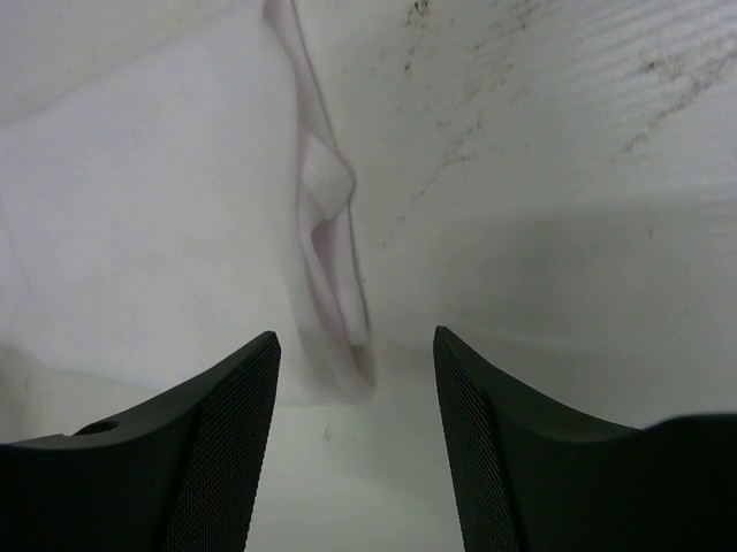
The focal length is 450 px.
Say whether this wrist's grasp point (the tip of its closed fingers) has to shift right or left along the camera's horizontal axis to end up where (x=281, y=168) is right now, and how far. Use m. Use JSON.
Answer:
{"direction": "left", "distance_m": 0.031}

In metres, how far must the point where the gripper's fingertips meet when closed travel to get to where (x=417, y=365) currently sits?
0.033

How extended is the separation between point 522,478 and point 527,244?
8.8 centimetres

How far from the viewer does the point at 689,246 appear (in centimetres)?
11.4

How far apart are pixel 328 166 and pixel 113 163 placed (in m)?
0.153

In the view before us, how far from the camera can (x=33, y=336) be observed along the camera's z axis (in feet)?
1.230

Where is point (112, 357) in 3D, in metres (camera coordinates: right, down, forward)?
(-0.175, 0.052, 0.304)

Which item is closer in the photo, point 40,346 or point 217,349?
point 217,349

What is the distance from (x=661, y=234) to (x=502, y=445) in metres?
0.081

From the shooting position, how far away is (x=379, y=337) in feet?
0.578

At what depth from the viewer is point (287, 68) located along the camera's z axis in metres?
0.171

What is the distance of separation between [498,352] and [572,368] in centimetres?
2.3

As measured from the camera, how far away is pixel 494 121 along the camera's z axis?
13.4 centimetres

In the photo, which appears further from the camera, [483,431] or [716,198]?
[716,198]

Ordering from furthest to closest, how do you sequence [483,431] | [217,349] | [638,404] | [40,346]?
[40,346] → [217,349] → [638,404] → [483,431]

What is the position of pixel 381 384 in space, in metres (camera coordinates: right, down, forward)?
(0.004, 0.042, 0.181)

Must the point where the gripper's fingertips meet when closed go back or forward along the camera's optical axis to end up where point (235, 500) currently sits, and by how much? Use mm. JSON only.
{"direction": "back", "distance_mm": 47}

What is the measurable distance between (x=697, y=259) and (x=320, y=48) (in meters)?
0.136

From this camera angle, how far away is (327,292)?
18.5 centimetres

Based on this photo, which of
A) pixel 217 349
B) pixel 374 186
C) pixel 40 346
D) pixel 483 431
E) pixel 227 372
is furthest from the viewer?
pixel 40 346

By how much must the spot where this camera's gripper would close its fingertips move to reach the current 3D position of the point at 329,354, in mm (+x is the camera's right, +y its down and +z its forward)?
(-12, 12, 44)

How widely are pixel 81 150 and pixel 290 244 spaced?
170 mm

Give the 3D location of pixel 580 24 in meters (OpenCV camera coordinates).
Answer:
(0.055, -0.066, 0.116)

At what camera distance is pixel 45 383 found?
38.6 cm

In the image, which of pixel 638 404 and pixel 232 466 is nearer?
pixel 232 466

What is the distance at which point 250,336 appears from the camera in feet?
0.718

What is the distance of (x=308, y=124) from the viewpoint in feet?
0.562
